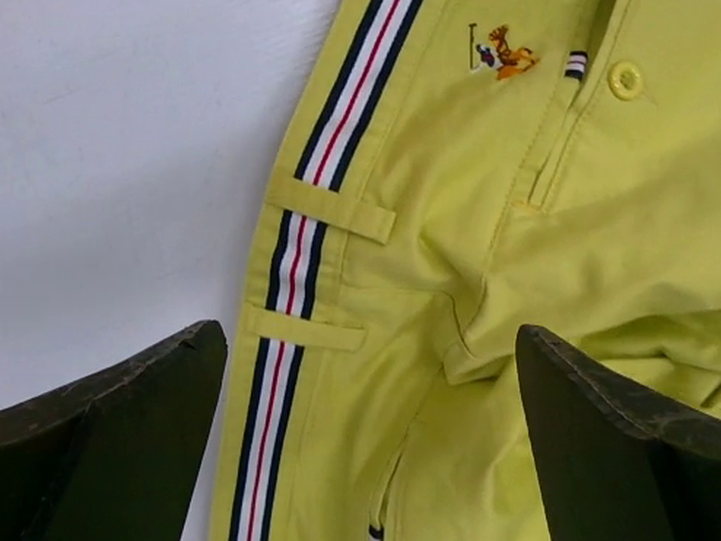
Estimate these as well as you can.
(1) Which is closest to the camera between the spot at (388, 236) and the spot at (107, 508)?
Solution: The spot at (107, 508)
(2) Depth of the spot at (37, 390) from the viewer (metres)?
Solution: 0.265 m
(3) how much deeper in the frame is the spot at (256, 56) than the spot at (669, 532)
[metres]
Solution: 0.173 m
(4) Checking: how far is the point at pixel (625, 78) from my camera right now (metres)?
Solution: 0.231 m
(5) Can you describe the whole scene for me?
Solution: A crumpled yellow garment lies on a plain, pale surface. It has a band of navy, white and red stripes with fabric loops across it, plus a yellow button and a small embroidered design. Two dark gripper fingers reach in from the lower left and lower right.
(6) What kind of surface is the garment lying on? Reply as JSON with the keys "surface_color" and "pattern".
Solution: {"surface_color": "white", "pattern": "plain"}
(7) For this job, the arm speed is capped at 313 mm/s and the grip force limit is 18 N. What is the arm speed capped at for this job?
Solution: The arm speed is capped at 313 mm/s.
